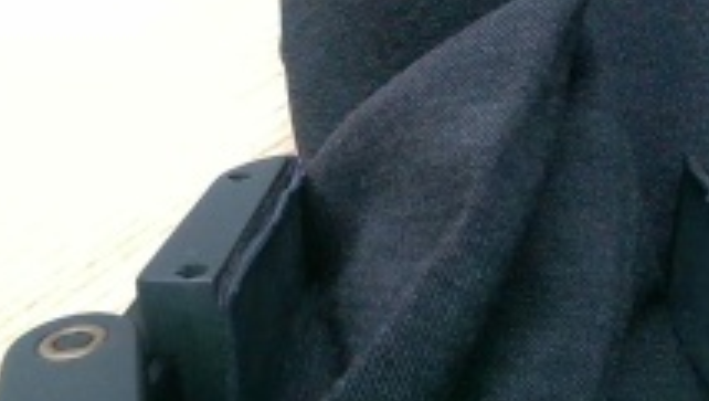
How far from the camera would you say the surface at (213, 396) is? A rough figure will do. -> 0.08 m
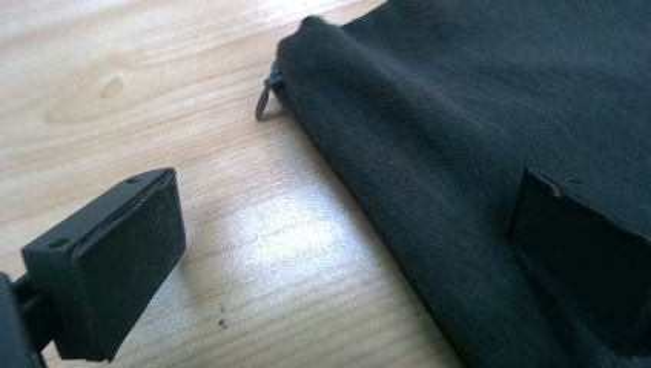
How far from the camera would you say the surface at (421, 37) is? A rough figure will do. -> 0.12 m
